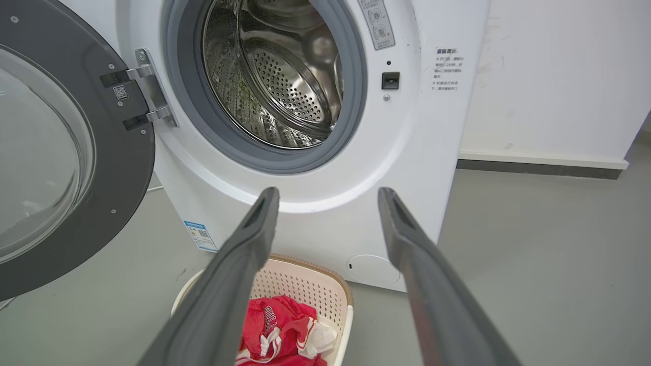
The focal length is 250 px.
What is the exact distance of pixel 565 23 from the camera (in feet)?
2.15

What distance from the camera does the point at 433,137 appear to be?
1.120 feet

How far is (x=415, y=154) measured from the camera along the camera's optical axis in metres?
0.36

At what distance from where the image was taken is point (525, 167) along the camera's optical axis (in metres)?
0.91

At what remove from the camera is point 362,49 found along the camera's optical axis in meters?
0.33

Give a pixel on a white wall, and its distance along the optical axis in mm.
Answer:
[550,76], 735 mm

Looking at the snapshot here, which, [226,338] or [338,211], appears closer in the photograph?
[226,338]

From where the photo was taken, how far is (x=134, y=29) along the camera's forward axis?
0.40 meters

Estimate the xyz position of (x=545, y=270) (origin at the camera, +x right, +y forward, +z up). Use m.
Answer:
(0.557, 0.604, -0.226)

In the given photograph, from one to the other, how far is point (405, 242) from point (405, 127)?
305mm

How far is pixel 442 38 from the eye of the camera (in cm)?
27.5

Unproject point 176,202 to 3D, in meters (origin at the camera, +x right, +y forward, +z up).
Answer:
(-0.364, 0.616, -0.055)

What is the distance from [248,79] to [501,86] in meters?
0.80

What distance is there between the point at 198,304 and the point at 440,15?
12.99 inches

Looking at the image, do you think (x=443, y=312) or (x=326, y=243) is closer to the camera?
(x=443, y=312)

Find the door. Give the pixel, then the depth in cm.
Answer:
(60, 152), 36.1 cm

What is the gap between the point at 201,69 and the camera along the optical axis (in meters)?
0.47

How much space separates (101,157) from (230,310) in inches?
19.03

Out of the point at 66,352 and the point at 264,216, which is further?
the point at 66,352
